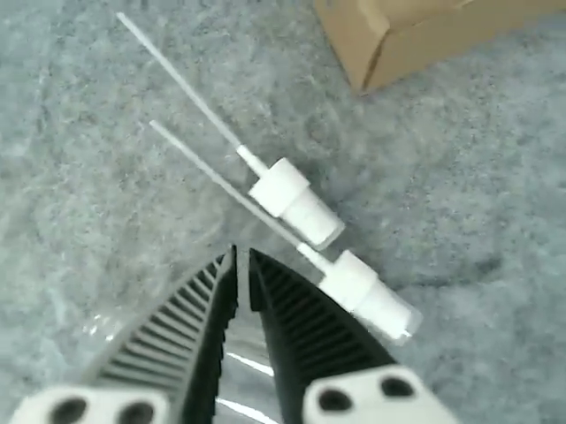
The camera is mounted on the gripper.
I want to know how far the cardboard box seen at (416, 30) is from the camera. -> 146 mm
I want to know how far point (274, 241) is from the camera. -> 178 mm
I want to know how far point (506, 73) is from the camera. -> 180 mm
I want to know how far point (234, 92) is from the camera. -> 186 mm
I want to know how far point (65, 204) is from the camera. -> 185 mm
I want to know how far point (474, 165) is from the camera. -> 178 mm
